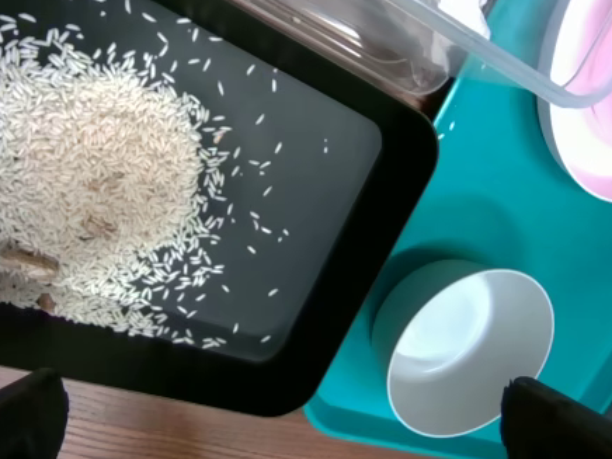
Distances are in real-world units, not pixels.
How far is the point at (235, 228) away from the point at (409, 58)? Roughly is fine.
13cm.
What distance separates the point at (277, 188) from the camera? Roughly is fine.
26cm.
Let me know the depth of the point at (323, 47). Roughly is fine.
24cm.
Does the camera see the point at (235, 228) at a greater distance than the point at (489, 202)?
No.
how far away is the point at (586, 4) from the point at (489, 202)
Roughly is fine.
14cm.
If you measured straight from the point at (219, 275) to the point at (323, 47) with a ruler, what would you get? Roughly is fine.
14cm.
